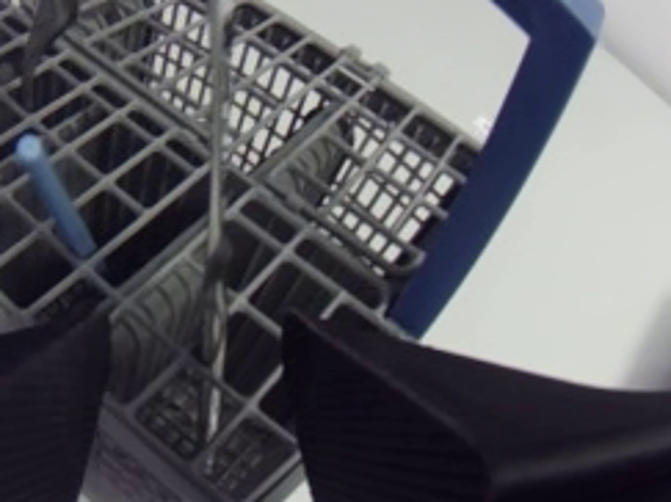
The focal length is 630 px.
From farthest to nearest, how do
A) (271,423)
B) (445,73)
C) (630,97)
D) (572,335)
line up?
(630,97)
(445,73)
(572,335)
(271,423)

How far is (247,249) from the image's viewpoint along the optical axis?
15.5 cm

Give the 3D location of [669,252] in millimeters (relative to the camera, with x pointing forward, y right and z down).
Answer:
(424, 252, 9)

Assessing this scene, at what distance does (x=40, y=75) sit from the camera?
15.7cm

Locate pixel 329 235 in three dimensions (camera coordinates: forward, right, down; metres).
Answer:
(0.160, -0.001, -0.004)

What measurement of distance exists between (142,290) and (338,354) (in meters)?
0.05

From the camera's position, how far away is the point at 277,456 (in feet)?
0.41

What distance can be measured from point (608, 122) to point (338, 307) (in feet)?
1.42

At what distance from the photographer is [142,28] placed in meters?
0.20

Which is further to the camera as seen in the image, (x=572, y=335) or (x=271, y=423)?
(x=572, y=335)

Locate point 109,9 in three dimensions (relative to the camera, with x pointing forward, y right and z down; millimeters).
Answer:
(192, -75, -82)

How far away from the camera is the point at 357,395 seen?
9.8 cm

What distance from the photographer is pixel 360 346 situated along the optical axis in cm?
10.5

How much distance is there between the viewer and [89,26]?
7.16 inches

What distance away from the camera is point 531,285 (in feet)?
1.16

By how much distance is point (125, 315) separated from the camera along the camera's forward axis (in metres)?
0.13

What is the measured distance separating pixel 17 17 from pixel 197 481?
0.481 ft

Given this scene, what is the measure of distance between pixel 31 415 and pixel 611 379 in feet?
1.08

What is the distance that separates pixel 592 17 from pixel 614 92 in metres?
0.50

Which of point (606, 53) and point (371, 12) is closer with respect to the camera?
point (371, 12)

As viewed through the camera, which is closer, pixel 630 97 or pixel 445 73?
pixel 445 73

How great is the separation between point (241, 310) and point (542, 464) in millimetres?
93

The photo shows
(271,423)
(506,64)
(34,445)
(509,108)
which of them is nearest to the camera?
(34,445)
